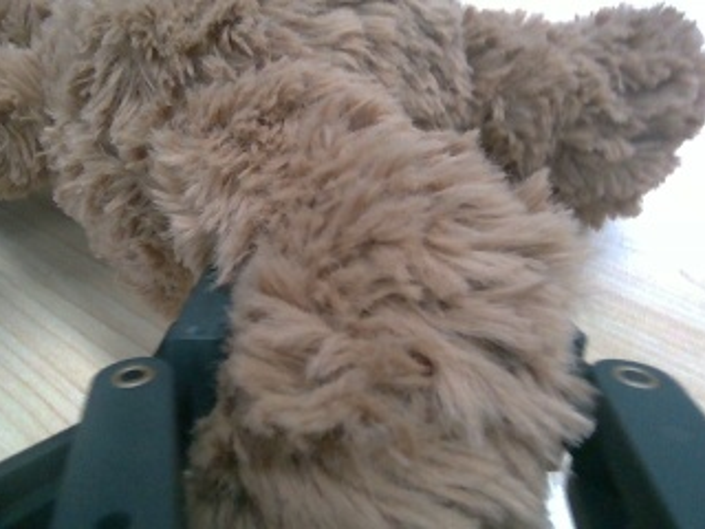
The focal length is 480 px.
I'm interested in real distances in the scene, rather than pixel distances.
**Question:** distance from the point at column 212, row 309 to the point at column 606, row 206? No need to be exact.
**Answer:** The distance is about 6 inches.

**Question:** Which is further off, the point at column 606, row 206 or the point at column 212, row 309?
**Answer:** It would be the point at column 606, row 206.

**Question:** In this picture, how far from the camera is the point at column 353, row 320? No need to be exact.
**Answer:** I'd estimate 3 inches.

